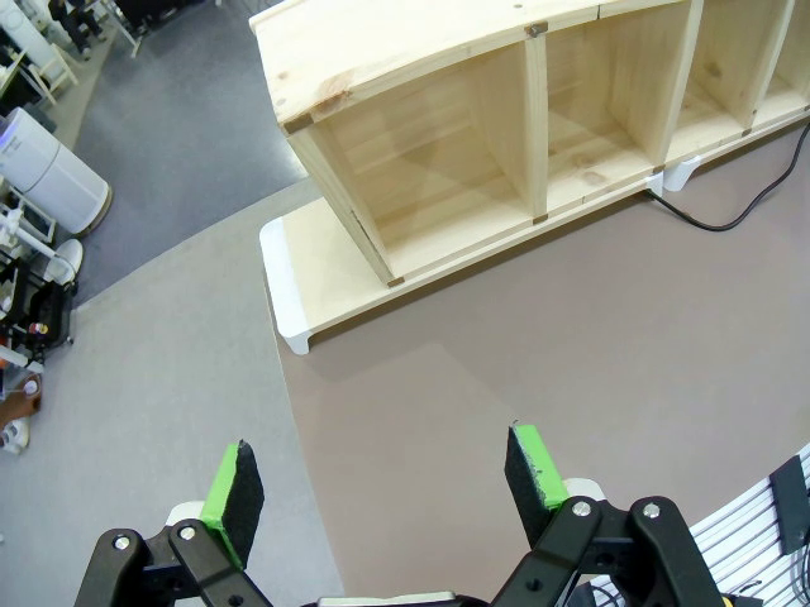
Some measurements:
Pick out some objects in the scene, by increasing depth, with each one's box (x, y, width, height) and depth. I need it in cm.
- wooden shelf: [667, 0, 124, 164]; 41.2 cm
- white slatted panel: [591, 444, 219, 163]; 41.3 cm
- white cylindrical air purifier: [0, 107, 111, 127]; 143.2 cm
- white chair: [28, 43, 50, 63]; 279.4 cm

